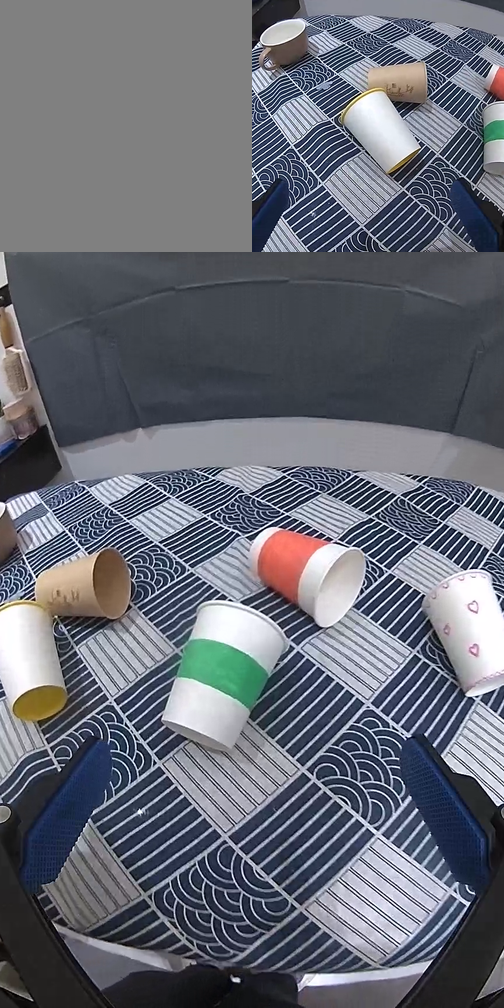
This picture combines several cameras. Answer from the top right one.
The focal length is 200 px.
How much jaw opening does the brown kraft paper cup at (x=398, y=82) require? A rough figure will do. Use a full sentence. Answer: The brown kraft paper cup at (x=398, y=82) has a width of 6 cm.
Could you tell me how long the brown kraft paper cup at (x=398, y=82) is in the real world? A rough figure will do. Use a full sentence. Answer: Lengthwise, the brown kraft paper cup at (x=398, y=82) comes in at around 9 cm.
Straight-line distance, the navy-and-white patterned cloth at (x=311, y=224) to the beige ceramic mug at (x=285, y=43)? A rough figure will do. Use a full sentence. Answer: Going straight from the navy-and-white patterned cloth at (x=311, y=224) to the beige ceramic mug at (x=285, y=43) covers 30 cm.
Check which of the brown kraft paper cup at (x=398, y=82) and the navy-and-white patterned cloth at (x=311, y=224) is farther from the camera. Use a full sentence. Answer: Between the navy-and-white patterned cloth at (x=311, y=224) and the brown kraft paper cup at (x=398, y=82), the one that lies farther from the camera is the brown kraft paper cup.
